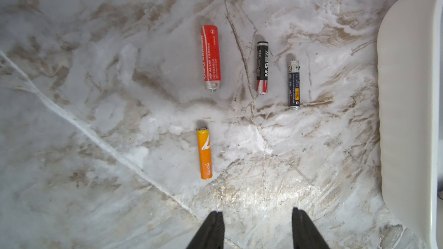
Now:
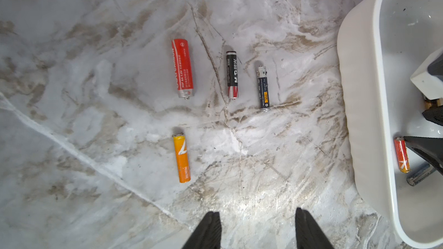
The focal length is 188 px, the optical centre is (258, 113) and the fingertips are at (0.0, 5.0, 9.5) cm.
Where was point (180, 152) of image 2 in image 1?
[204, 148]
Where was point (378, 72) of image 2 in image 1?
[432, 71]
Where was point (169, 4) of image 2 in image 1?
out of view
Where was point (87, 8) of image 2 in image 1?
out of view
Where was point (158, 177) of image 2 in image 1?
[179, 171]
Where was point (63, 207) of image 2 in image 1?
[84, 195]
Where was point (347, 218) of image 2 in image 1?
[371, 227]
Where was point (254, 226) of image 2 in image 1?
[273, 228]
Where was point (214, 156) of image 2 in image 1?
[237, 153]
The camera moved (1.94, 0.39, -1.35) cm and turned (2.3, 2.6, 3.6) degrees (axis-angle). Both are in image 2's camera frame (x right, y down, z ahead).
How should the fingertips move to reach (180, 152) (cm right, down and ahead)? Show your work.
Same point in image 1: (204, 148)
Lens distortion: small
Corrected for the turn = (204, 148) rotated by (-2.3, -2.6, -3.6) degrees = (197, 160)
Disparity in x = 197 - 180 = 17 px
Pixels from centre = 197 - 258 = -61 px
Depth = (focal length * move right - pixels from centre * move ahead) / disparity = (188 * 1.94 - (-61) * (-1.35)) / 17 = (364.72 - 82.35) / 17 = 282.37 / 17 = 16.6 cm
Right of the camera ≈ -6.9 cm
Down from the camera ≈ 3.2 cm
Offset = (right, down, depth) - fingertips = (-6.9, 3.2, 16.6) - (0.0, 5.0, 9.5) = (-6.9, -1.8, 7.1) cm
Between the fingers? no
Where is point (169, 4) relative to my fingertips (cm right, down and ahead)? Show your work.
Same point in image 1: out of view, so can't triangulate
Depth by eye ≈ 17.0 cm
Right of the camera ≈ -8.1 cm
Down from the camera ≈ -9.2 cm
Offset = (right, down, depth) - fingertips = (-8.1, -9.2, 17.0) - (0.0, 5.0, 9.5) = (-8.1, -14.2, 7.5) cm
Between the fingers? no
